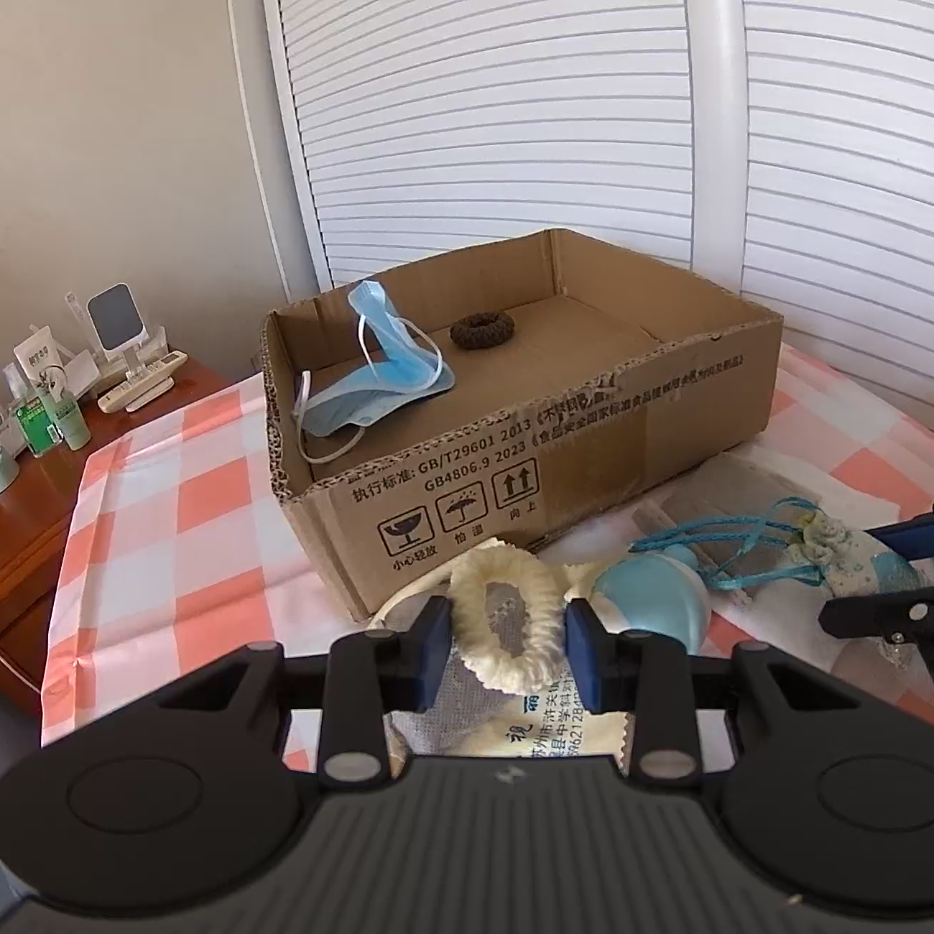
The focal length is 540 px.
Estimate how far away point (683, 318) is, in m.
0.323
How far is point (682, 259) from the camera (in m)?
0.503
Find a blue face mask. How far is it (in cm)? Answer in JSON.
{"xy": [409, 374], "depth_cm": 32.5}
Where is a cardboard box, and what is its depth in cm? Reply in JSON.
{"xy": [633, 368], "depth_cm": 21.4}
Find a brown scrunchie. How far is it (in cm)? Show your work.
Location: (486, 329)
Endpoints: (450, 334), (514, 326)
Apparent size = √((514 - 450)² + (334 - 326)²) = 64 px
Actual size ≈ 4.9 cm
Depth = focal length · actual size / apparent size = 540 · 4.9 / 64 = 41.3 cm
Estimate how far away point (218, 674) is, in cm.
8.2
